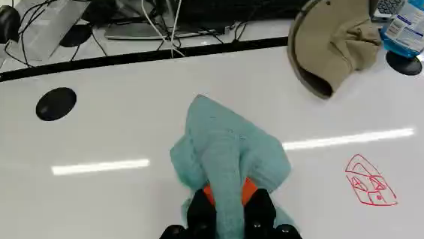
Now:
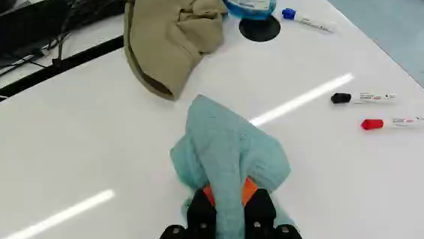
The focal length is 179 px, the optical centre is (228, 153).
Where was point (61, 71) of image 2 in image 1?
[233, 49]
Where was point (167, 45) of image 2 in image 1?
[332, 55]
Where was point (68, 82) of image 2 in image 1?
[240, 60]
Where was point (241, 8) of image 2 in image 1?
[394, 43]
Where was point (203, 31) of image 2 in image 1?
[366, 52]
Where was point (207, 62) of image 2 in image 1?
[357, 77]
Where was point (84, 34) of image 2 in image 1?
[256, 26]
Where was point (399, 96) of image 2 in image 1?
out of view
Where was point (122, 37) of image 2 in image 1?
[287, 38]
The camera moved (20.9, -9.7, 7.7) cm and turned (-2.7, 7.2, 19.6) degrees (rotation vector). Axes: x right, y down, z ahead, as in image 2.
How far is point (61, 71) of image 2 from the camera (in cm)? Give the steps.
Match in image 1: (233, 49)
Lens distortion: too large to triangulate
Estimated depth ≈ 36.0 cm
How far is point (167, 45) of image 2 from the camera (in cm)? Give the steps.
Match in image 1: (332, 55)
Lens distortion: small
Without the rotation = (332, 55) rotated by (2.7, -7.2, -19.6) degrees = (268, 24)
Disparity in x = 268 - 167 = 101 px
Pixels from centre = 268 - 228 = 40 px
Depth = (focal length · move right - pixels from centre · move ahead) / disparity = (179 · 20.9 - 40 · 7.7) / 101 = (3741.1 - 308) / 101 = 3433.1 / 101 = 34.0 cm
